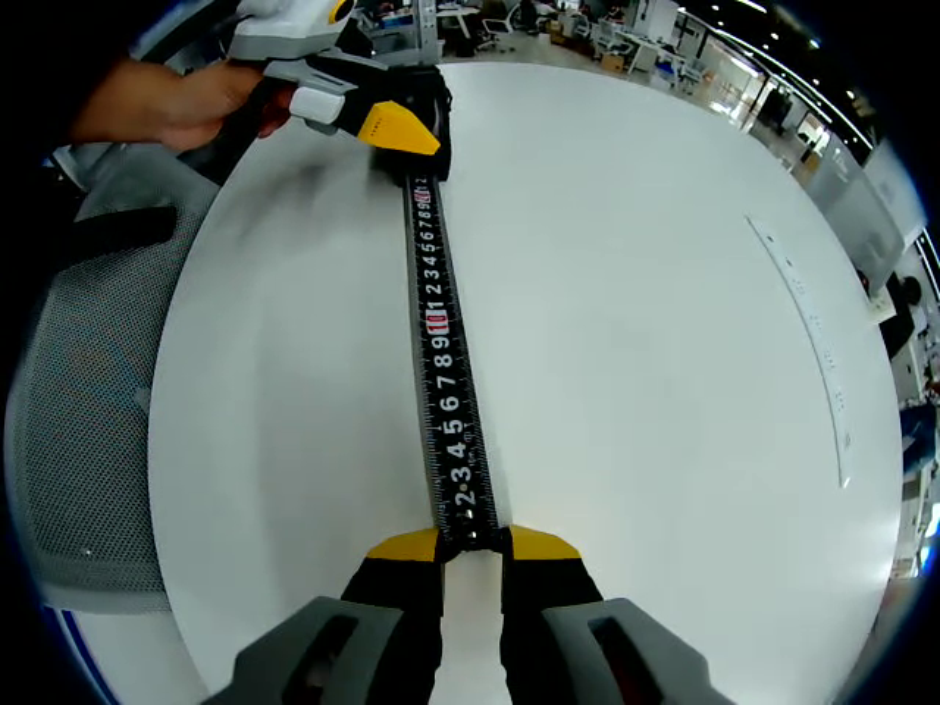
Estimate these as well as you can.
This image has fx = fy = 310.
distance camera to the black tape measure: 11.6 cm
the black tape measure est. width: 2.2 cm
